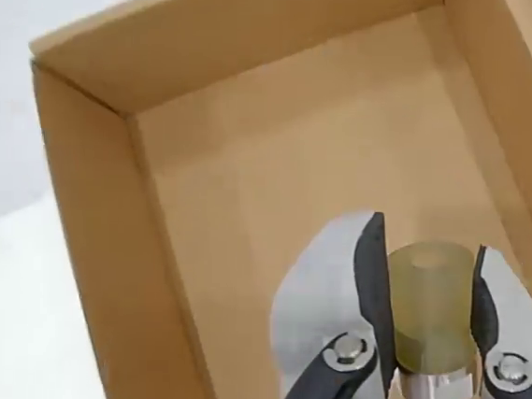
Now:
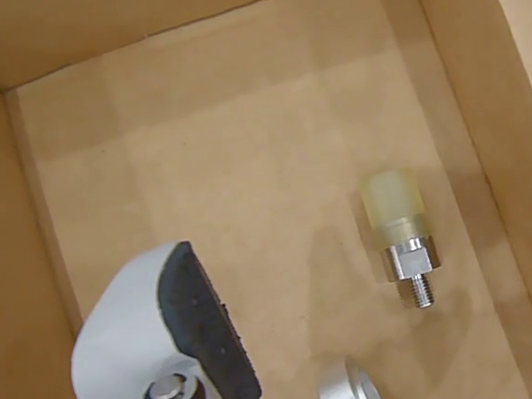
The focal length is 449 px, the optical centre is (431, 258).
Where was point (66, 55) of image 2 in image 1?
[178, 88]
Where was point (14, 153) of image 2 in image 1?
[136, 166]
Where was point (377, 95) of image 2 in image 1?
[422, 110]
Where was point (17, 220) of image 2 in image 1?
[141, 217]
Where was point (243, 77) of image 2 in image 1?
[314, 100]
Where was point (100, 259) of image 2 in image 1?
[203, 248]
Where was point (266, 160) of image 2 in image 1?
[334, 166]
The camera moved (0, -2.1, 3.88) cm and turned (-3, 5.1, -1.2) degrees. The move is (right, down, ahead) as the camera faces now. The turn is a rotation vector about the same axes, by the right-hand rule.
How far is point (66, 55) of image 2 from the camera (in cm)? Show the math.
Same point in image 1: (178, 88)
Lens distortion: too large to triangulate
Estimated depth ≈ 19.0 cm
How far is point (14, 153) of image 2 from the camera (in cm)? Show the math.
Same point in image 1: (136, 166)
Lens distortion: too large to triangulate
Estimated depth ≈ 19.1 cm
